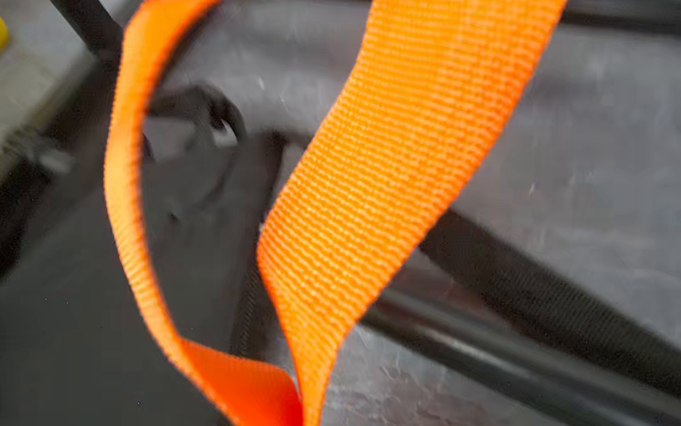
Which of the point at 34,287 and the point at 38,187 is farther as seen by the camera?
the point at 38,187

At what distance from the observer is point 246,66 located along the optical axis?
0.27 metres

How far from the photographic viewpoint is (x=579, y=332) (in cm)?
16.5

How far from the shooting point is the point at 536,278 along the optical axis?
178mm

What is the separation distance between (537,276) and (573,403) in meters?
0.06

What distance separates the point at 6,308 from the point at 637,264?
254 millimetres

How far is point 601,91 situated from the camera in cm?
21.4

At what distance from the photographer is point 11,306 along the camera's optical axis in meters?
0.17

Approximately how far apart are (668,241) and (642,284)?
20mm

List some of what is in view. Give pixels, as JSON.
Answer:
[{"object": "bright orange webbing strap", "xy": [424, 125]}]

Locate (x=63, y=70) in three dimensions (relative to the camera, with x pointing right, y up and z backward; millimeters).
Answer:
(-219, 104, -322)

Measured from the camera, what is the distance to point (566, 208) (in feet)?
0.62

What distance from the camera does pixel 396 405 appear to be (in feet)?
0.54

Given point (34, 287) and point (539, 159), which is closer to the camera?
point (34, 287)

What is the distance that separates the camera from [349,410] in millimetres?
167

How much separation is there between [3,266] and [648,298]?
293 mm

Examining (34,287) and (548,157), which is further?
(548,157)

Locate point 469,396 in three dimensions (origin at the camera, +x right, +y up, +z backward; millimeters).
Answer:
(47, -63, -162)
